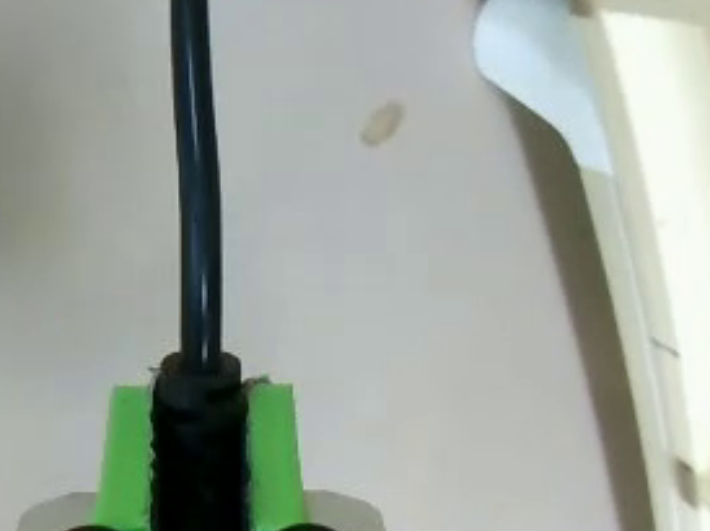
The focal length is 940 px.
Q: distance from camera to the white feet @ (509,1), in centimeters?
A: About 29.1 cm.
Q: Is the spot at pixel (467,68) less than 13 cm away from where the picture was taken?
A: no
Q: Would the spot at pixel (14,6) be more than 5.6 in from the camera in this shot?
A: yes
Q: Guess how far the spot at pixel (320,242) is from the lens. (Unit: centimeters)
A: Depth: 30.2 cm.
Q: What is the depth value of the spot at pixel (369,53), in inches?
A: Depth: 11.4 in.
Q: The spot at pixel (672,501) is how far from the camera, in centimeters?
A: Depth: 34.4 cm.
